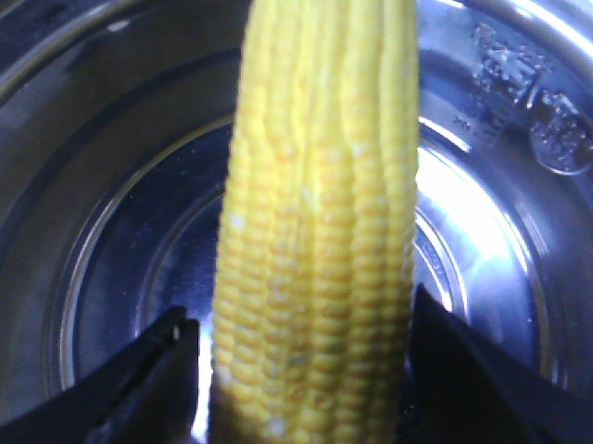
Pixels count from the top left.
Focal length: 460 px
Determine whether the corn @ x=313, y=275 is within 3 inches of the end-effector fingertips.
Yes
